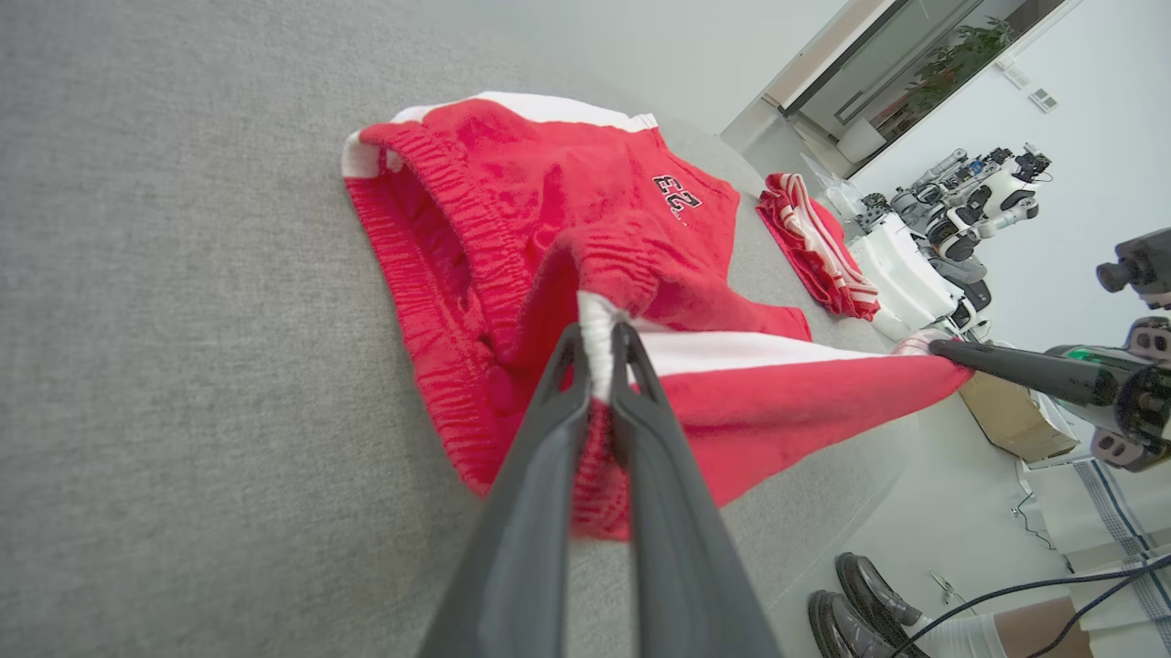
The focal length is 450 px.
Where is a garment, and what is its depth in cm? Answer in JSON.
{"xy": [802, 225], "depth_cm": 47.9}
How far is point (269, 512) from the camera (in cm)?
11.1
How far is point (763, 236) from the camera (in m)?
0.453
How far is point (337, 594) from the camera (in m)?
0.112
